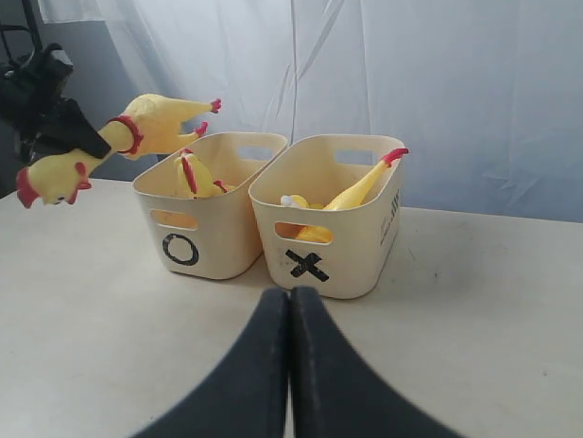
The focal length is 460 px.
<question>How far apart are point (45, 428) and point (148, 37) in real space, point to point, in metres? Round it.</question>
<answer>0.90m</answer>
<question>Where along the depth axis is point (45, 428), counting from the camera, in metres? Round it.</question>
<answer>0.51m</answer>
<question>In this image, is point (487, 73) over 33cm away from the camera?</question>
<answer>yep</answer>
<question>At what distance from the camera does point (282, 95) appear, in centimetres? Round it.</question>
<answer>100cm</answer>
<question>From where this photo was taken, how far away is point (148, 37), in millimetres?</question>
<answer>1112mm</answer>
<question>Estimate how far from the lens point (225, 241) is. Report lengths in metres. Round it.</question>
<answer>0.65m</answer>
